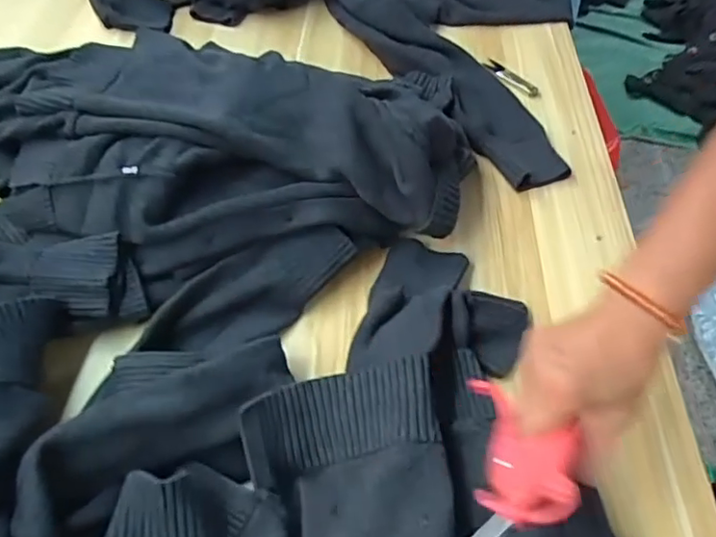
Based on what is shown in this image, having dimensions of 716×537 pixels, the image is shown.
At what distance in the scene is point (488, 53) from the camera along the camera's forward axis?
0.844 m

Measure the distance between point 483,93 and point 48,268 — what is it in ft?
1.795

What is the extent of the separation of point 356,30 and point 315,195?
389 millimetres

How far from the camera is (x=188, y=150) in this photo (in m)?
0.574

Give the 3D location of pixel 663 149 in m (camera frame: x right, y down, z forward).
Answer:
(0.919, -0.358, 1.730)

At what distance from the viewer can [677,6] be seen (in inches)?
84.96

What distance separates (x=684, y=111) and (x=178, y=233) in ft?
5.823

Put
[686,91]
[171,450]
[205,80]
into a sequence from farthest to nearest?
[686,91] > [205,80] > [171,450]

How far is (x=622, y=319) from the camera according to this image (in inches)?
15.76

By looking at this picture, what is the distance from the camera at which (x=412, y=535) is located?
15.82 inches

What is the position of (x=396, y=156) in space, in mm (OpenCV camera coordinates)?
(37, -110, 568)

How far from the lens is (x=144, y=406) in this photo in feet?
1.454

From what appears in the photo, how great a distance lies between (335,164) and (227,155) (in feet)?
0.352

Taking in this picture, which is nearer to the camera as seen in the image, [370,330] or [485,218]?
[370,330]

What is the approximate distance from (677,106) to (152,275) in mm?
1812

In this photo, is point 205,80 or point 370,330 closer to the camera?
point 370,330

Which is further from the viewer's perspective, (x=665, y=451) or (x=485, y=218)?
(x=485, y=218)

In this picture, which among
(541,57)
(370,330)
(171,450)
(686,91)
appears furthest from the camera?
(686,91)

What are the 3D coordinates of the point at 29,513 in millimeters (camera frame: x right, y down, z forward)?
(-220, 164, 396)

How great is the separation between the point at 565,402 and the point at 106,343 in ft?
1.375

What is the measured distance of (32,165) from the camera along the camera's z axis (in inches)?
24.05

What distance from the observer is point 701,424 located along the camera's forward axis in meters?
1.239

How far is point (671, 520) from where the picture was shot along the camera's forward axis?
0.463 m
